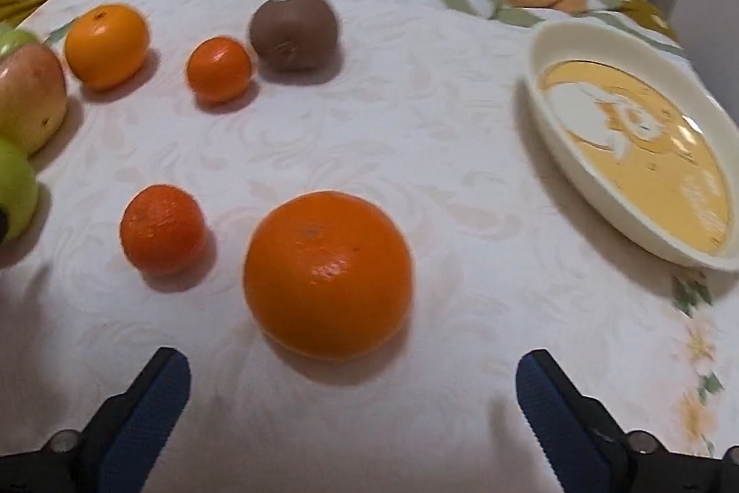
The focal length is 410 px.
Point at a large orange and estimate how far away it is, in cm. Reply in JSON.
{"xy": [328, 274], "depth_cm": 11.8}
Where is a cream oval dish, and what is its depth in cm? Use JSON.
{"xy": [551, 51], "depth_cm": 22.8}
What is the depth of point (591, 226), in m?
0.184
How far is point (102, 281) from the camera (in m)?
0.156
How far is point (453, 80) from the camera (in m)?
0.230
